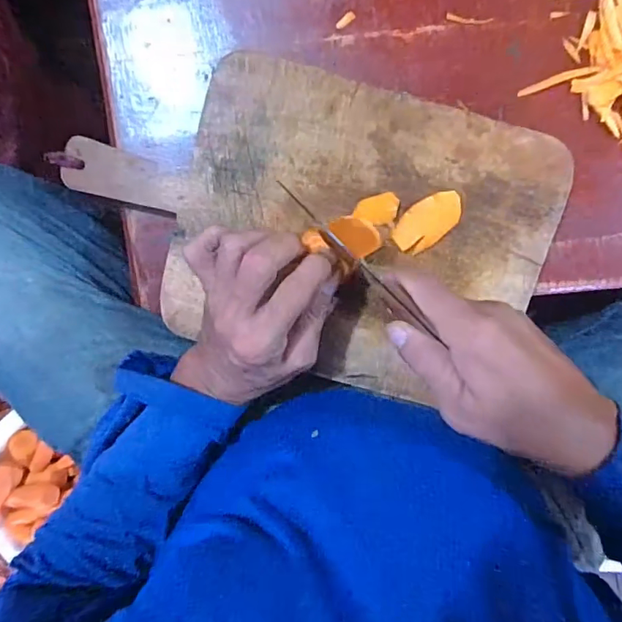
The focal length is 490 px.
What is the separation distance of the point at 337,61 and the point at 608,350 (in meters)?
0.352

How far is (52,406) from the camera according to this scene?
0.400 meters

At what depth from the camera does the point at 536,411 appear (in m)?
0.277

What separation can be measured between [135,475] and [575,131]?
0.449 m

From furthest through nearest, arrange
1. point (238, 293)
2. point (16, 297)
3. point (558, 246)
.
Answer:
point (558, 246)
point (16, 297)
point (238, 293)

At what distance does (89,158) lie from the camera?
395 mm

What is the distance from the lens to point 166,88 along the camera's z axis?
401 mm

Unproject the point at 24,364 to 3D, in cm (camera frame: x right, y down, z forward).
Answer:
(-22.5, 4.2, 38.4)

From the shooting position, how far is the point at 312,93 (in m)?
0.377

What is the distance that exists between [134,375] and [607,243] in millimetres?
407

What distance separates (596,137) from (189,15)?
34.7 centimetres

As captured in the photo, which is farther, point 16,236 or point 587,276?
point 587,276

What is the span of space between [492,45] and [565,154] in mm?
106

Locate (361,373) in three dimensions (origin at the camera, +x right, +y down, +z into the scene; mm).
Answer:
(43, 53, 415)

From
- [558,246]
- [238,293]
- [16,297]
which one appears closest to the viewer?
[238,293]

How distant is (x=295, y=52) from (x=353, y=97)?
64 millimetres

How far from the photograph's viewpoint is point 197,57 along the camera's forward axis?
0.398 meters

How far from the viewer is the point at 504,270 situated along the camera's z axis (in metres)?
0.398

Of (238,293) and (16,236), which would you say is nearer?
(238,293)

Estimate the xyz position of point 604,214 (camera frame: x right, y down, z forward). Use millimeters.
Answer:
(250, -82, 415)

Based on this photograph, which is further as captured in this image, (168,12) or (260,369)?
(168,12)

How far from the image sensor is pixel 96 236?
449 millimetres

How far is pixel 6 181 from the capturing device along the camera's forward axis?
40.4 cm
